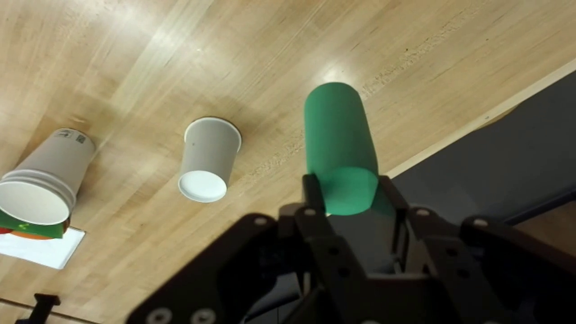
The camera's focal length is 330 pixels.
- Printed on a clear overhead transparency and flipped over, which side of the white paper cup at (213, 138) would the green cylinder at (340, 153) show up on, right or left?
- Left
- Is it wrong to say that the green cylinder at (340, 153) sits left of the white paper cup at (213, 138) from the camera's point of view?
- Yes
